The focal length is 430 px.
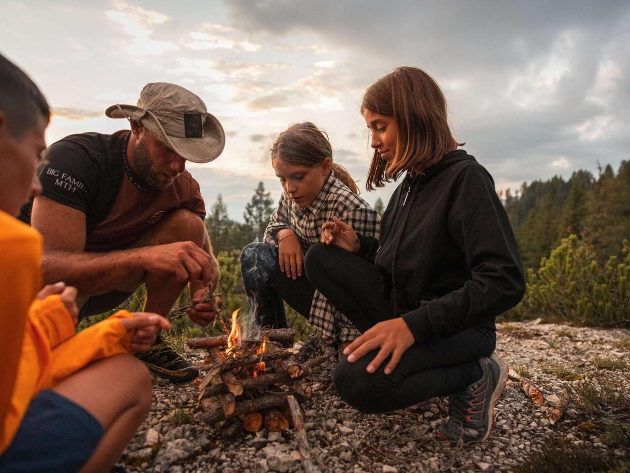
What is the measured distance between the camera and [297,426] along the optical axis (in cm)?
243

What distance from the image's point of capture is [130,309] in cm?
495

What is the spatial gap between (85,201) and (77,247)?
13.9 inches

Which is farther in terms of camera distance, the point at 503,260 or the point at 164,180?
the point at 164,180

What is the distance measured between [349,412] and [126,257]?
68.2 inches

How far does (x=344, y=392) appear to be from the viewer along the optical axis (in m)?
2.34

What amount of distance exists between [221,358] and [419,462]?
1.37 meters

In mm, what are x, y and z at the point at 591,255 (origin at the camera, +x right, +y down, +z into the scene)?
(5645, 382, 8662)

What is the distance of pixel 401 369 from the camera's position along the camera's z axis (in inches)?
90.5

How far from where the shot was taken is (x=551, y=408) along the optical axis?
2884mm

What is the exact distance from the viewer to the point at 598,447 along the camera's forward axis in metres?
2.36

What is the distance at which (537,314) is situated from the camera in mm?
9024

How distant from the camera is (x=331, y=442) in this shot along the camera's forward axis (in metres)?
2.48

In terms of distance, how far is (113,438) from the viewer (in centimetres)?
168

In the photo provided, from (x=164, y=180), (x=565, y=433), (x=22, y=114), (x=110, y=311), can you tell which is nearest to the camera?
(x=22, y=114)

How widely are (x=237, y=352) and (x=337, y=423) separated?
2.50 ft

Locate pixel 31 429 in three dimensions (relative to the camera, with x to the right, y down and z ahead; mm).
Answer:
(-914, 623, 1438)

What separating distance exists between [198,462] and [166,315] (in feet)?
5.24

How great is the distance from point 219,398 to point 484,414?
1537 millimetres

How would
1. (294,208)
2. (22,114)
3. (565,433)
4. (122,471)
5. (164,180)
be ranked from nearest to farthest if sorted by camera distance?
(22,114)
(122,471)
(565,433)
(164,180)
(294,208)

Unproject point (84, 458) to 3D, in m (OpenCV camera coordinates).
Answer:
(-0.81, 0.78, 1.55)

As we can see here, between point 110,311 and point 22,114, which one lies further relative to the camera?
point 110,311

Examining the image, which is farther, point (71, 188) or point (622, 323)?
point (622, 323)
